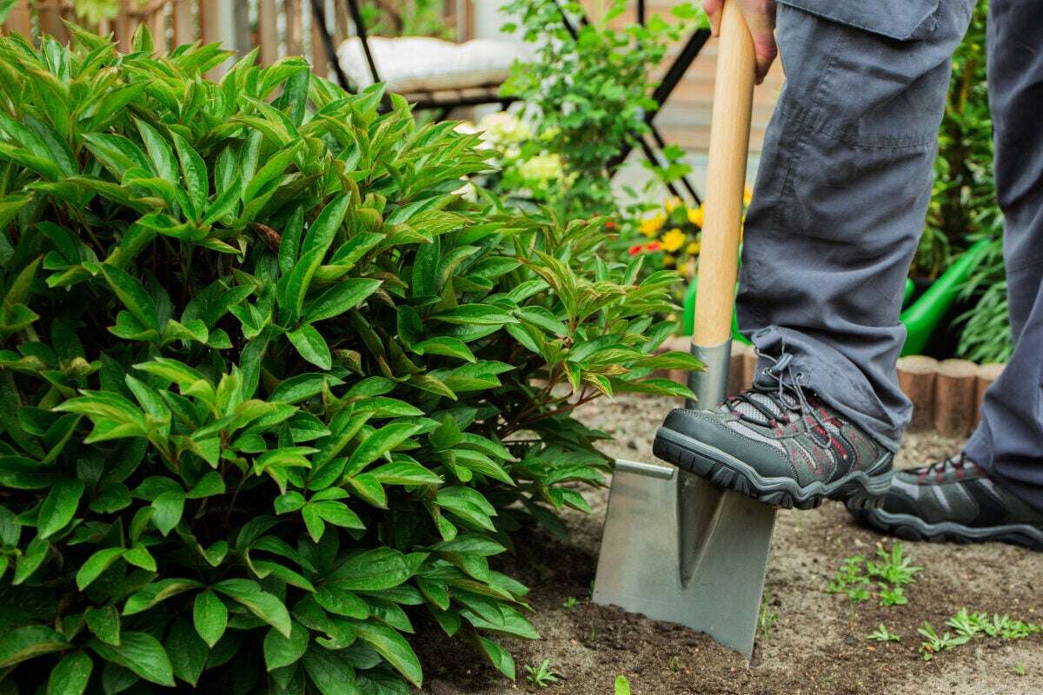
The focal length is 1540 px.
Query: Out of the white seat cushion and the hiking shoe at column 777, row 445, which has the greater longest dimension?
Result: white seat cushion
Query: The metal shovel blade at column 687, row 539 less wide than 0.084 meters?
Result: No
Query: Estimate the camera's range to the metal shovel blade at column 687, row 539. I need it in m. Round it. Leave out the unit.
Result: 1.9
